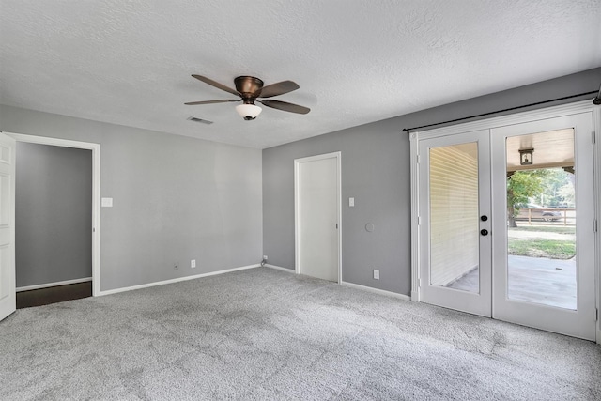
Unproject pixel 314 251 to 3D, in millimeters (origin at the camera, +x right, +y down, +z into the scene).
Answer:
(244, 908, 5105)

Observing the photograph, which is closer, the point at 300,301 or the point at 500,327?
the point at 500,327

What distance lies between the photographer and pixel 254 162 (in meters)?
5.87

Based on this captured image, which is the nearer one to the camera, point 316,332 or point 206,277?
point 316,332

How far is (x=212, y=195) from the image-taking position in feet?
17.2

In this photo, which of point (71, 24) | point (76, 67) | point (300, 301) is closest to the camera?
point (71, 24)

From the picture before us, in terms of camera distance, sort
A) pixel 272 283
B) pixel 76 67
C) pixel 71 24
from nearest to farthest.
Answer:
pixel 71 24 < pixel 76 67 < pixel 272 283

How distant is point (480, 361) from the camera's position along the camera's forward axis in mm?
2256

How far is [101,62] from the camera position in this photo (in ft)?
7.95

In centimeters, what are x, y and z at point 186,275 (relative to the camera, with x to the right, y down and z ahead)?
(-194, 128, 484)

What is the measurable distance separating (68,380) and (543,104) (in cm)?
468

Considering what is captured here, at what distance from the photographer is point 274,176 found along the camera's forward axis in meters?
5.75

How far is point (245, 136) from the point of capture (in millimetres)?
4945

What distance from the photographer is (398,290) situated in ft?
12.6

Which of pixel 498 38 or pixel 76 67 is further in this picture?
pixel 76 67

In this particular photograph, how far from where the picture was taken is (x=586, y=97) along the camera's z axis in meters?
2.60

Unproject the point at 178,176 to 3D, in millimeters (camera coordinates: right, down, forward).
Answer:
(-2054, -412, 4816)

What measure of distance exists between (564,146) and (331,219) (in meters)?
3.04

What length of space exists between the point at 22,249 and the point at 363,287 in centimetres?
535

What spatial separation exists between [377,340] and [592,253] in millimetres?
2103

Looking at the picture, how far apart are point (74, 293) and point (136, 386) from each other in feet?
10.5

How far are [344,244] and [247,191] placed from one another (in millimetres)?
2330

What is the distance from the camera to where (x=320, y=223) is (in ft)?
16.5
